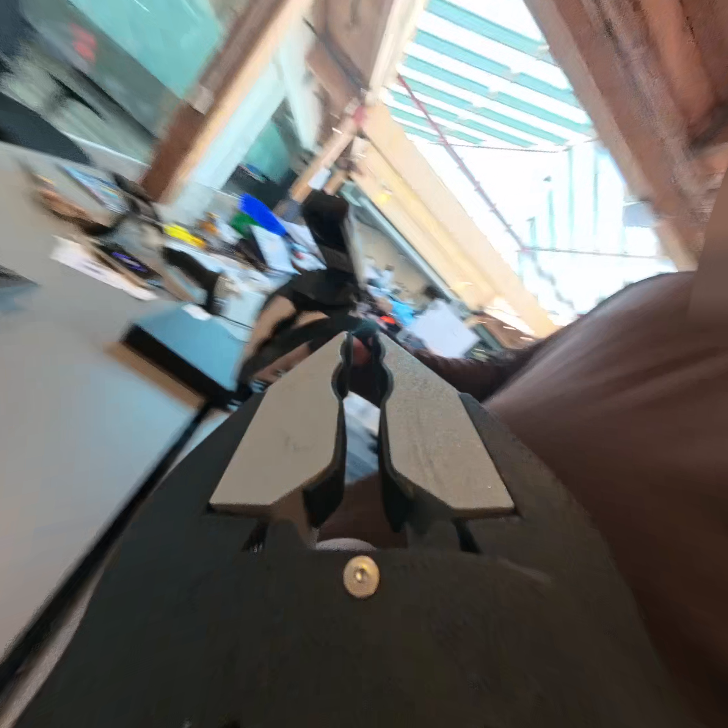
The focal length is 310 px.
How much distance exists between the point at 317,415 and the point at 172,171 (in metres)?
2.551

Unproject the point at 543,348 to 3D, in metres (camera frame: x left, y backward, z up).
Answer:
(-0.224, -0.382, 0.019)

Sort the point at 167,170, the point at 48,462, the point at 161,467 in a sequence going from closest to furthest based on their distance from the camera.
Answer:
the point at 48,462, the point at 161,467, the point at 167,170

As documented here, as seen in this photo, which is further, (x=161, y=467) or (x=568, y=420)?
(x=161, y=467)

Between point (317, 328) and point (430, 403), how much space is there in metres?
0.205

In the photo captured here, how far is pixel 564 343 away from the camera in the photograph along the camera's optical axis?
0.321 m

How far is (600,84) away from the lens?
197.3cm

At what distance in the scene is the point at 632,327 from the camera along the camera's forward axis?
0.257 metres

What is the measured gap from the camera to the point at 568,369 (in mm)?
272

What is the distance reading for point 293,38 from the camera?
15.832 feet

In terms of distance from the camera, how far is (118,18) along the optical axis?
2.533m

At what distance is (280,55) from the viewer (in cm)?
487.6

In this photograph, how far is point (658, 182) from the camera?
2232mm

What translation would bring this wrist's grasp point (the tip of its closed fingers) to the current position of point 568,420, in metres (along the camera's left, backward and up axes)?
(-0.152, -0.075, -0.057)

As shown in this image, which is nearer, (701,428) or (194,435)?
(701,428)

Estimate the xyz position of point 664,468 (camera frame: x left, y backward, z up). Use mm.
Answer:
(-168, -171, -58)

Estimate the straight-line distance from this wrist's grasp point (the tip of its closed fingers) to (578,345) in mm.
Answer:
248

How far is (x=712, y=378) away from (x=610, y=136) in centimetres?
300.6

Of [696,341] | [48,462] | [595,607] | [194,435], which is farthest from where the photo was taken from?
[194,435]

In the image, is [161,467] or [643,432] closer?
[643,432]

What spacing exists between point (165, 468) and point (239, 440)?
1.198ft

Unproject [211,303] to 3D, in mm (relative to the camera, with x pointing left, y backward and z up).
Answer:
(345, -691, 136)

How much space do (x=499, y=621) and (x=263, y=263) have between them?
1706 mm

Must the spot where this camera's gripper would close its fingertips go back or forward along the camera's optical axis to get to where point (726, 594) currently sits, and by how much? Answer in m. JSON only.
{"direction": "back", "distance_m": 0.019}

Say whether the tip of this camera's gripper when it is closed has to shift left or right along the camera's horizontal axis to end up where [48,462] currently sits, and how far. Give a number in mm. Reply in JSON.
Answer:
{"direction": "left", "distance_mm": 290}

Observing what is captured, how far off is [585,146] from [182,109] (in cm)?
600.9

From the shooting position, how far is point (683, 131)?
2062 millimetres
